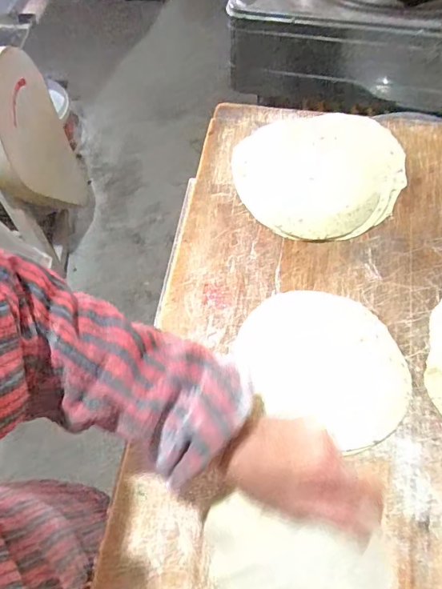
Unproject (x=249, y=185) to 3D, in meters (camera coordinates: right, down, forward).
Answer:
(0.034, -0.130, 0.537)

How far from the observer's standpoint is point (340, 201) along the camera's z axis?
508mm

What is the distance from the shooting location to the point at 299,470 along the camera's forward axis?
1.003 ft

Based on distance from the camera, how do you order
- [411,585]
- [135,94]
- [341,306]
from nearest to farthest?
[411,585]
[341,306]
[135,94]

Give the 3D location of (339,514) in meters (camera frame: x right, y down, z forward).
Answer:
(0.082, 0.154, 0.315)

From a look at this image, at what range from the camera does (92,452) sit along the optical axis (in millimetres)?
1280

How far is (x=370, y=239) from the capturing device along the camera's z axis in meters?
0.505

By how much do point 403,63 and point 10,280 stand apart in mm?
961

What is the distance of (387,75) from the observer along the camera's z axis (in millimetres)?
969

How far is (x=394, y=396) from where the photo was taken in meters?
0.430

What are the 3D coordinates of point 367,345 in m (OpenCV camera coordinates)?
(0.146, 0.051, 0.450)

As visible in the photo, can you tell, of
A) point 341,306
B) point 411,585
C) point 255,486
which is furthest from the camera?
point 341,306

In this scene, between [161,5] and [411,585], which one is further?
[161,5]

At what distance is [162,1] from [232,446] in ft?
7.999

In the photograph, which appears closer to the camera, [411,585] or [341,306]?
[411,585]

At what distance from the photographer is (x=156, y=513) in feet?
1.292

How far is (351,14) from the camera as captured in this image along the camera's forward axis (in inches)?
36.18

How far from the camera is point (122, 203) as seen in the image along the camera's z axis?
5.387 ft

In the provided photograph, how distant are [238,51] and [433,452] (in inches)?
35.07

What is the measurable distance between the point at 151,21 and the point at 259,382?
213.1 cm

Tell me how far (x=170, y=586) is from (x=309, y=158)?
1.498ft

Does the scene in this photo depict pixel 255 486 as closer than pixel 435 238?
Yes

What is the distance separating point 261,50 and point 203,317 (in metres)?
0.752
